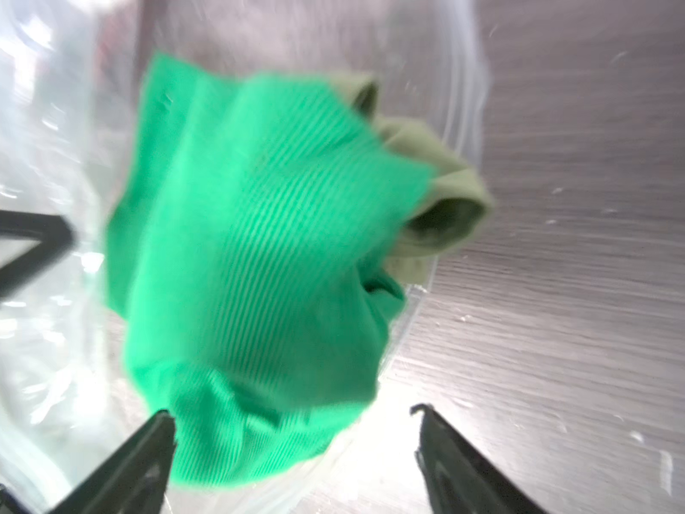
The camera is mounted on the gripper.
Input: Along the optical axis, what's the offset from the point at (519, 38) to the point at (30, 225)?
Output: -3.0 cm.
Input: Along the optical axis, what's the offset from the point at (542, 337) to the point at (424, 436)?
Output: -6.1 cm.
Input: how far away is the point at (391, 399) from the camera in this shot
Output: 18.1 cm.
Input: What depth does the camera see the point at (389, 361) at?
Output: 18.0 cm.
